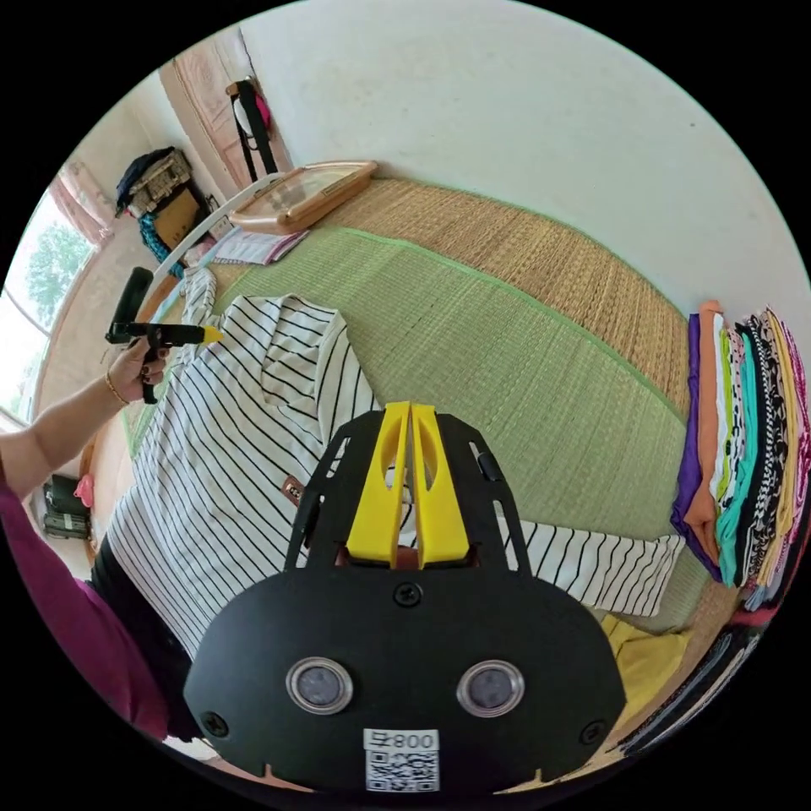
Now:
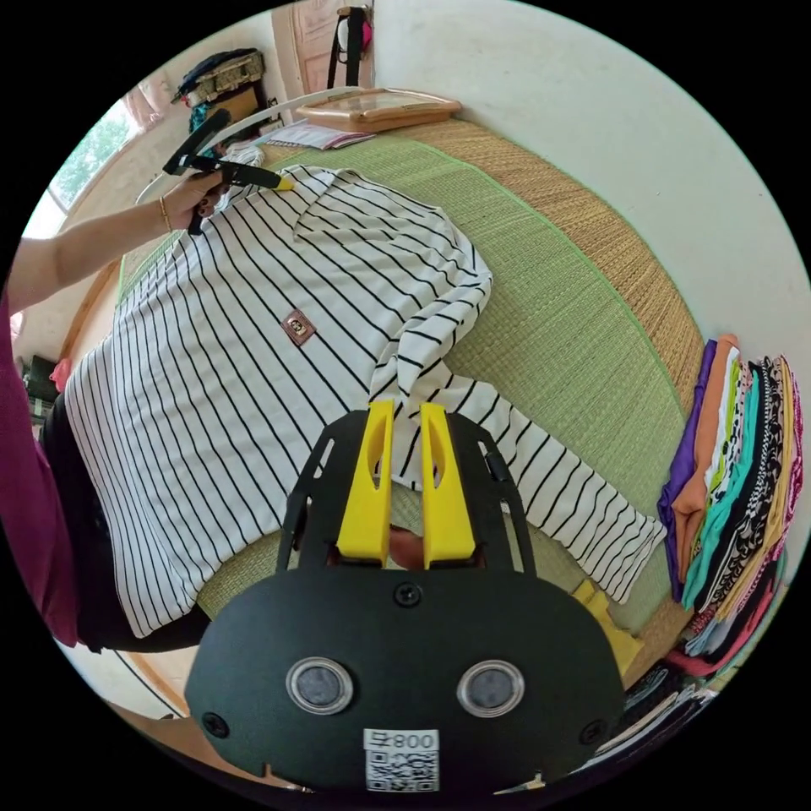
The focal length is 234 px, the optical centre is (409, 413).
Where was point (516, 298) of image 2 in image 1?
[483, 394]
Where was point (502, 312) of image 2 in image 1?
[472, 416]
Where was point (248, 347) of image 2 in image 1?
[261, 513]
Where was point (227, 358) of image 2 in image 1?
[249, 522]
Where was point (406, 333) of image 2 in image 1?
hidden
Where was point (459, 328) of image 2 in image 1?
hidden
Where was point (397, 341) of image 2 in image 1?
hidden
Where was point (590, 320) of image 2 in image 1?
[562, 379]
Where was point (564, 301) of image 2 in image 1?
[531, 372]
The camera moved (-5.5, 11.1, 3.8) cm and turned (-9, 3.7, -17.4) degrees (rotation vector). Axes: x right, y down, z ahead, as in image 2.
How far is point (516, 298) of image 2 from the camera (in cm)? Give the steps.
Same point in image 1: (483, 394)
Lens distortion: too large to triangulate
Depth: about 28.0 cm
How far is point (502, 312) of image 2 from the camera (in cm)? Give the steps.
Same point in image 1: (472, 416)
Lens distortion: too large to triangulate
Depth: about 27.7 cm
